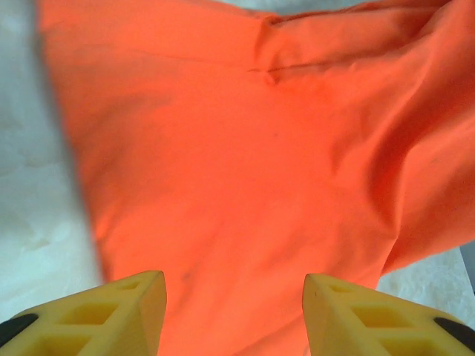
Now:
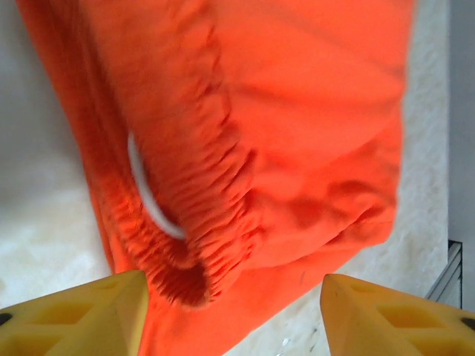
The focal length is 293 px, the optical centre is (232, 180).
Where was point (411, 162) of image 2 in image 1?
hidden
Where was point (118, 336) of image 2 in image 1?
on the gripper
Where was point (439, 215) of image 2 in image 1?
[456, 266]
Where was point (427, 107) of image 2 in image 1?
hidden
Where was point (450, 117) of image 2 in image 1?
hidden
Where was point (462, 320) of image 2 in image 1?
on the gripper
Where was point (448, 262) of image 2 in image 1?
out of view
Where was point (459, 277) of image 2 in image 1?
out of view
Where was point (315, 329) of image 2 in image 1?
out of view
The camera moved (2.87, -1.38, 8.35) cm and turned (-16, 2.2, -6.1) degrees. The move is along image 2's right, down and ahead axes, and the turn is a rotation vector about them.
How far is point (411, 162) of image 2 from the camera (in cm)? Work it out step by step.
Same point in image 1: hidden, so can't triangulate
Estimated depth ≈ 37.4 cm
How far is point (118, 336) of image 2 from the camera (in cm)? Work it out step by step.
Same point in image 1: it moves with the camera, so can't triangulate
Estimated depth ≈ 7.3 cm
